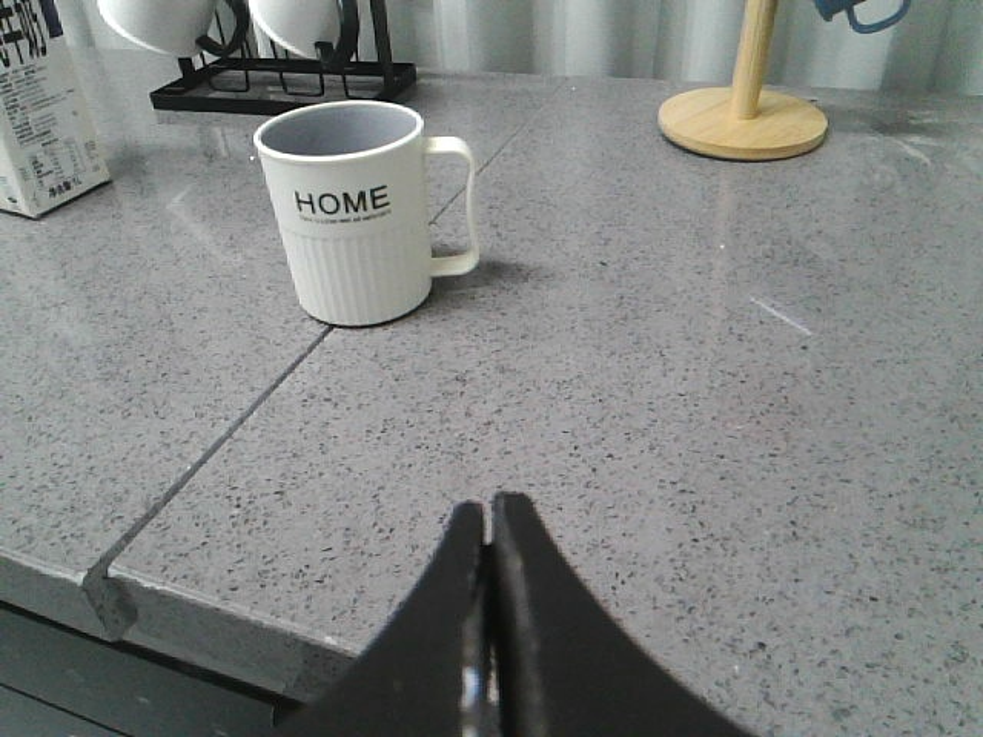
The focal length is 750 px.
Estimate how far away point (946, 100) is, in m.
0.638
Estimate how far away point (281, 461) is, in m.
0.324
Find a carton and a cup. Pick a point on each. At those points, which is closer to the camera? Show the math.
Carton: at (52, 161), depth: about 53.4 cm
Cup: at (343, 161), depth: about 34.5 cm
Depths: 34.5 < 53.4
Closer: cup
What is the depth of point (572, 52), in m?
0.755
